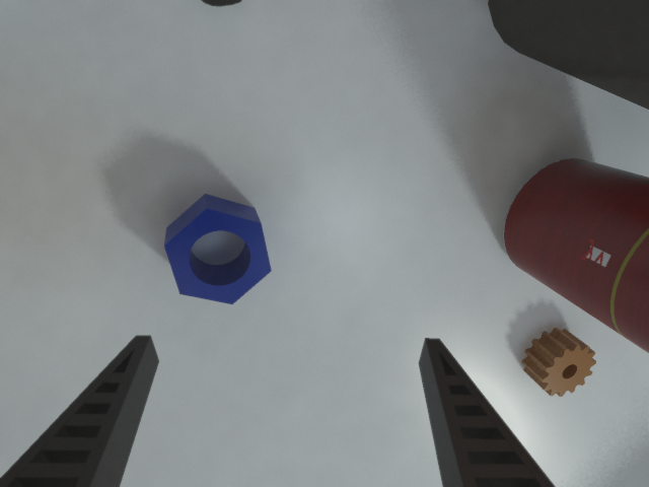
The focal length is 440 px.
The gear @ (559, 361) is positioned to the gripper's right.
The straight-line distance between the gripper tips and the nut @ (217, 276) is 67 mm.
The side of the gripper that pixel (244, 303) is on is the left.
Only counting the approach direction, the gear @ (559, 361) is forward of the fingertip plane by 74 mm.
